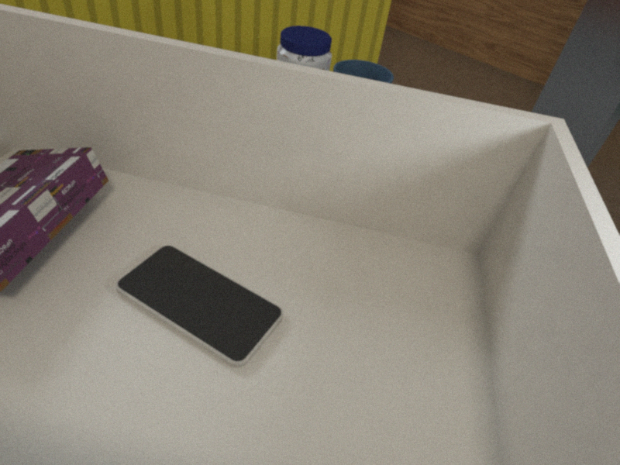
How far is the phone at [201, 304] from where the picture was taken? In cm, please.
39.3 cm

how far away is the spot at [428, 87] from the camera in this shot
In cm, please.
271.9 cm

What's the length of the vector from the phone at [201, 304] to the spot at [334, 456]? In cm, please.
16.8 cm

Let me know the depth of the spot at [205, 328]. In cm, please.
37.5 cm

